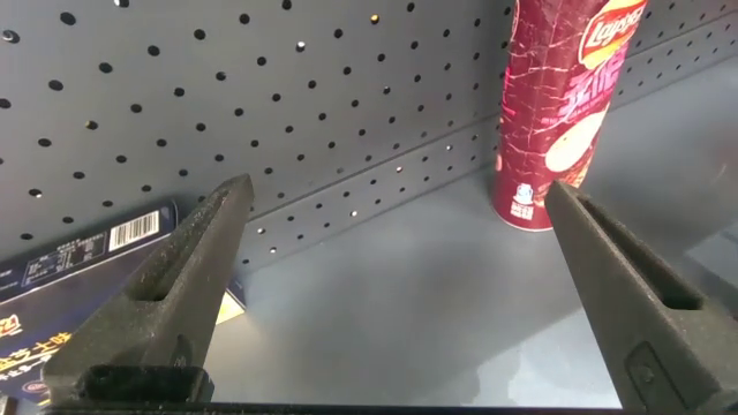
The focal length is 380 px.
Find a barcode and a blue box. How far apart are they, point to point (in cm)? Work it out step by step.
Barcode: pixel (129, 232), depth ≈ 23.1 cm
Blue box: pixel (60, 281), depth ≈ 21.6 cm
Gap in the image plane ≈ 4.2 cm
Depth gap = 23.1 − 21.6 = 1.5 cm
Total distance = √(gap in the image plane² + depth gap²) = √(4.2² + 1.5²) = 4.5 cm
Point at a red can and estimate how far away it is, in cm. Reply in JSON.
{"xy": [572, 34], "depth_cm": 19.1}
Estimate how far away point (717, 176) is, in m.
0.322
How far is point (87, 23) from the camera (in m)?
0.176
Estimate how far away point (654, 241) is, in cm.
28.8
